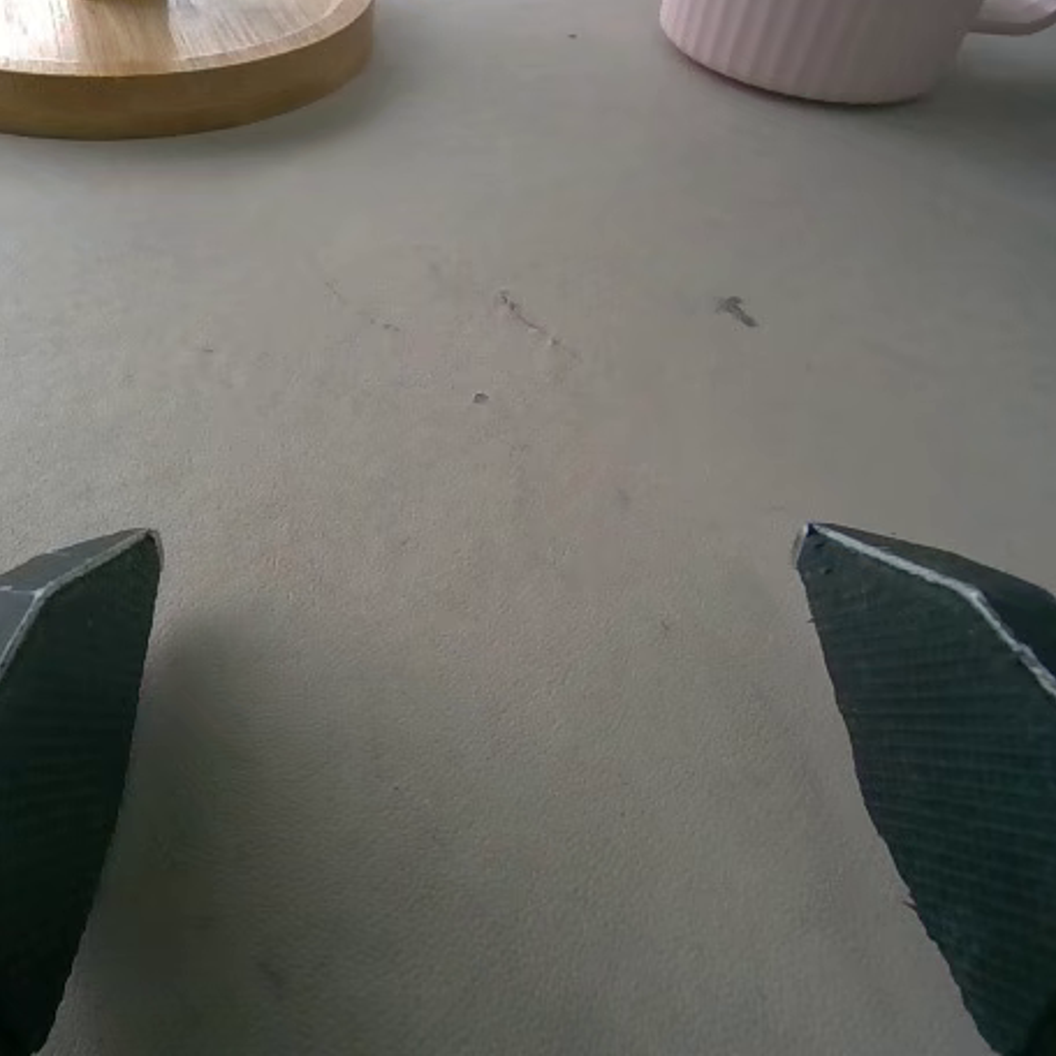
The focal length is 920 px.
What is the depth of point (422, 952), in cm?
8.7
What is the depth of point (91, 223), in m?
0.17
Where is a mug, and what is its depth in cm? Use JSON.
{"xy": [839, 24], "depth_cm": 21.7}
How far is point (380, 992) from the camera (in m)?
0.08
